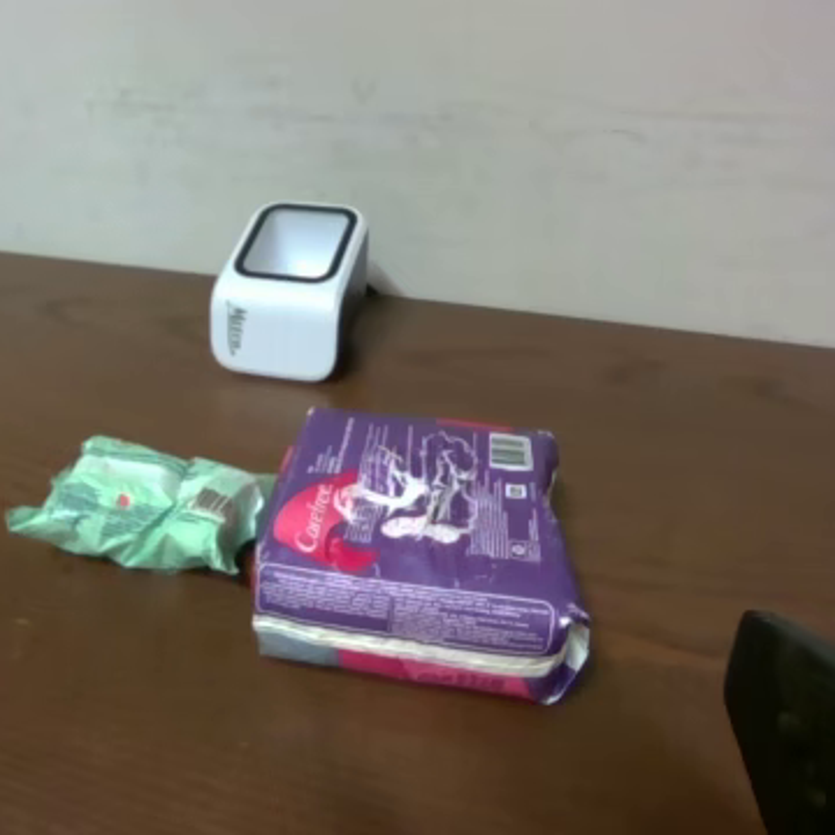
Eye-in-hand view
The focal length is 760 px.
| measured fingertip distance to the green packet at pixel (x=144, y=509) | 259 mm |
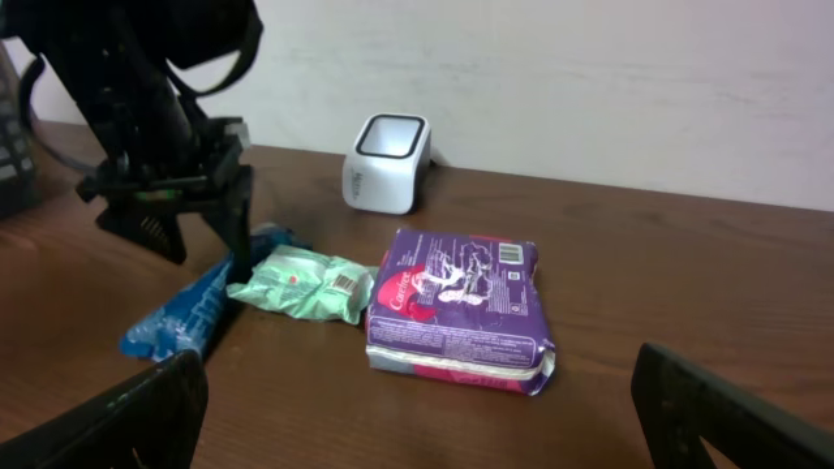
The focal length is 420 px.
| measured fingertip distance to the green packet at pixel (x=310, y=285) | 257 mm |
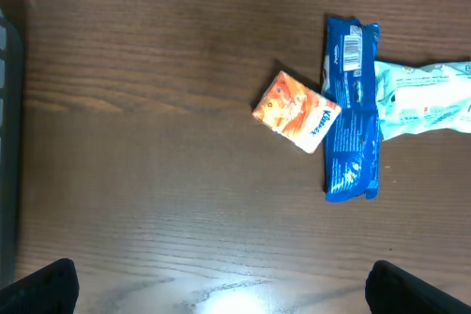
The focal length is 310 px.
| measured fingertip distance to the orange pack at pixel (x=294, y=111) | 234 mm |
